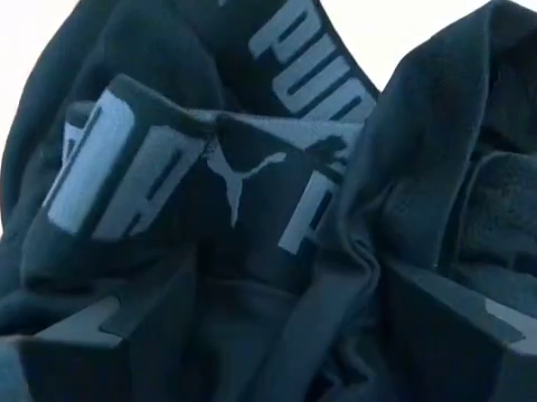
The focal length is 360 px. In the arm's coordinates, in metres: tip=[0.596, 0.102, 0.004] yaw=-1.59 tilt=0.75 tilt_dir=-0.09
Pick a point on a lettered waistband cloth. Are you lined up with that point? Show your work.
Lettered waistband cloth: at (228, 168)
Spot straight below the gripper: (288, 266)
Error right in the image ≈ -0.018 m
Error up in the image ≈ 0.021 m
Image right, in the arm's axes = (cos(yaw), sin(yaw)) = (cos(-1.59), sin(-1.59)) = (-0.019, -1.000)
Image up, in the arm's axes = (-sin(yaw), cos(yaw)) = (1.000, -0.019)
Move = error right × image right + error up × image up = -0.018 × (-0.019, -1.000) + 0.021 × (1.000, -0.019) = (0.021, 0.018) m
Target = tip + move = (0.596, 0.102) + (0.021, 0.018) = (0.617, 0.120) m
Distance to move = √(0.021² + 0.018²) = 0.028 m
Lined up (within 0.02 m)? 0.028 ≥ 0.02, so no
